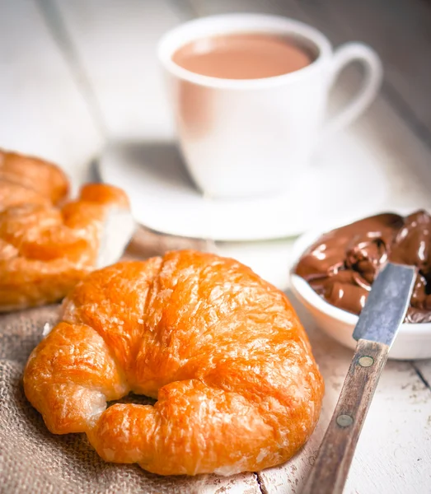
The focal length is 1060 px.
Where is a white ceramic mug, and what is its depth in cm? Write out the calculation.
Pixel: (259, 108)
Edge pixels: (180, 141), (377, 57)
Size in pixels = √((377 - 180)² + (141 - 57)²) = 214 px
Real size ≈ 11.4 cm
Depth = focal length · real size / size in pixels = 1060 · 11.4 / 214 = 56.5 cm
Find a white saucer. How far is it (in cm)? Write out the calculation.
Pixel: (245, 218)
Edge pixels: (101, 179), (383, 196)
Size in pixels = √((383 - 101)² + (196 - 179)²) = 283 px
Real size ≈ 15.3 cm
Depth = focal length · real size / size in pixels = 1060 · 15.3 / 283 = 57.3 cm
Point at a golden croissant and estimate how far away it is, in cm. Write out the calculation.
Pixel: (180, 365)
Edge pixels: (34, 350), (323, 387)
Size in pixels = √((323 - 34)² + (387 - 350)²) = 291 px
Real size ≈ 12.1 cm
Depth = focal length · real size / size in pixels = 1060 · 12.1 / 291 = 44.1 cm
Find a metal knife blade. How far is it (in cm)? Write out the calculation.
Pixel: (386, 304)
Edge pixels: (369, 340), (404, 265)
Size in pixels = √((404 - 369)² + (340 - 265)²) = 83 px
Real size ≈ 3.6 cm
Depth = focal length · real size / size in pixels = 1060 · 3.6 / 83 = 46.0 cm
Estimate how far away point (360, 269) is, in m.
0.480
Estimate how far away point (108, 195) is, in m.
0.532
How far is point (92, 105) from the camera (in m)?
0.665
